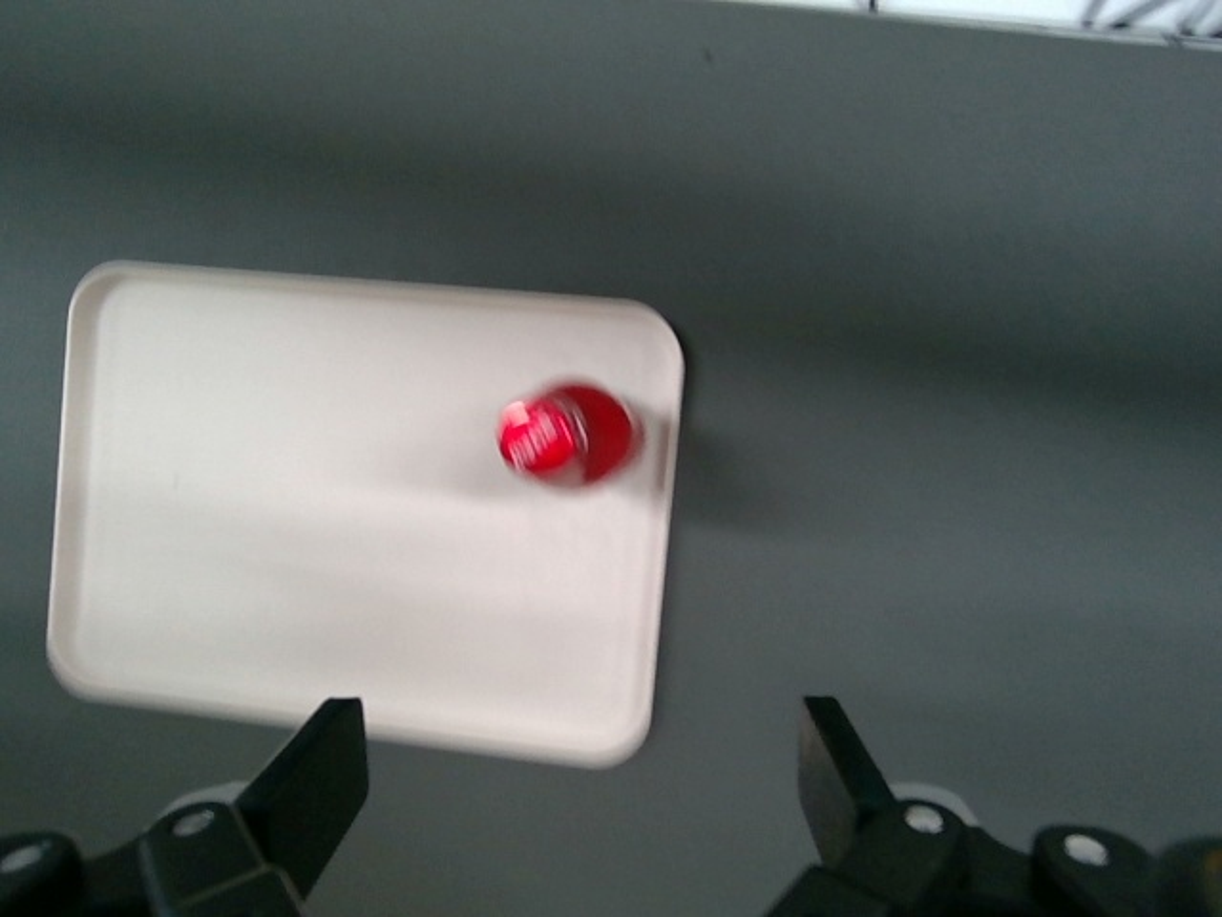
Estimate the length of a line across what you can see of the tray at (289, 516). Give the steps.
True size ≈ 38.2 cm
Edge pixels: (58, 484), (667, 540)
Size in the image = sqrt((667 - 58)^2 + (540 - 484)^2) = 612 px
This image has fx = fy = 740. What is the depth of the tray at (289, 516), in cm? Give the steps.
Depth = focal length * true size / size in the image = 740 * 38.2 / 612 = 46.2 cm
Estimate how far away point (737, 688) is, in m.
0.435
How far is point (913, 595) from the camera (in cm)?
42.7
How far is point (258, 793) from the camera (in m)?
0.107
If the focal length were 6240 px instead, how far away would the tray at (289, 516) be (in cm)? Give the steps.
Depth = focal length * true size / size in the image = 6240 * 38.2 / 612 = 389.5 cm
